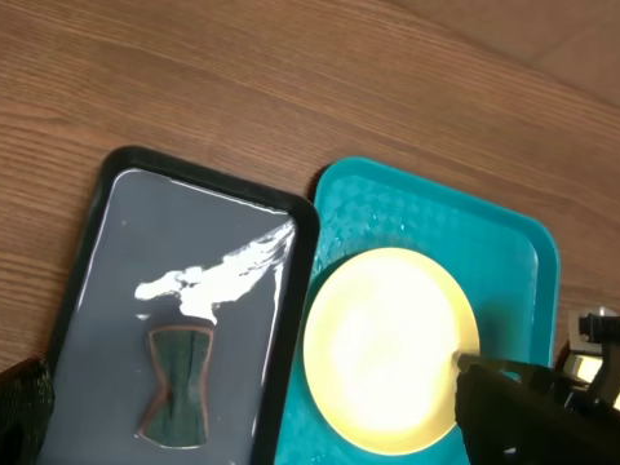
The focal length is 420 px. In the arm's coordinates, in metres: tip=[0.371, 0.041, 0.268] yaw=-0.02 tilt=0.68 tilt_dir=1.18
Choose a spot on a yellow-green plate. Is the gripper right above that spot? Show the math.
Yellow-green plate: at (390, 323)
Spot straight below the gripper: (163, 325)
Error right in the picture ≈ 0.218 m
Error up in the picture ≈ 0.001 m
Picture right, in the arm's axes = (cos(yaw), sin(yaw)) = (cos(-0.02), sin(-0.02)) = (1.000, -0.020)
Picture up, in the arm's axes = (-sin(yaw), cos(yaw)) = (0.020, 1.000)
Move = error right · picture right + error up · picture up = 0.218 · (1.000, -0.020) + 0.001 · (0.020, 1.000) = (0.218, -0.003) m
New position = tip + move = (0.371, 0.041) + (0.218, -0.003) = (0.589, 0.038) m
Distance to move = √(0.218² + (-0.003)²) = 0.218 m
Lined up (within 0.02 m)? 0.218 ≥ 0.02, so no
